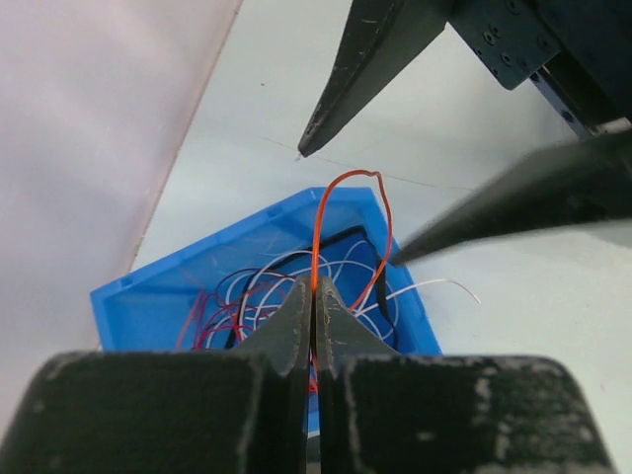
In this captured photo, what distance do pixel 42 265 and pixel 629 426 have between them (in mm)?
510

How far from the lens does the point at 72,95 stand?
323 millimetres

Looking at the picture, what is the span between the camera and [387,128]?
376mm

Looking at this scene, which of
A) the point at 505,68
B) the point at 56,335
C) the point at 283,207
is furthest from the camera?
the point at 56,335

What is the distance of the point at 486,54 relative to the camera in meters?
0.148

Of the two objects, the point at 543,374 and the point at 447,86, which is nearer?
the point at 543,374

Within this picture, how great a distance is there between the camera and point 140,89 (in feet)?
1.254

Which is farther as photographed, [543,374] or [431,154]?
[431,154]

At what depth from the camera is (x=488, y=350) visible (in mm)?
319

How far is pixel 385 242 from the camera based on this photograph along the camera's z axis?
0.304 m

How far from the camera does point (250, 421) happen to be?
0.033m

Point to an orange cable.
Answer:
[318,229]

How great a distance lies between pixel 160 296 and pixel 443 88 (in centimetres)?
33.1

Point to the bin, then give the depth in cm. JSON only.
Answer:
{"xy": [148, 296], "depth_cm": 33.7}

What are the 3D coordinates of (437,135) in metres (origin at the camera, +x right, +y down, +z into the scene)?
(0.114, -0.093, 0.360)

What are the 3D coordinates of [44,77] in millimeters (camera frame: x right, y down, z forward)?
(-215, -123, 299)

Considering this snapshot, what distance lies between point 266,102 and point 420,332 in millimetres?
290

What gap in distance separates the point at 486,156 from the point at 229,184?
0.854ft

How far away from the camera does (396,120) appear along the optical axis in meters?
0.374
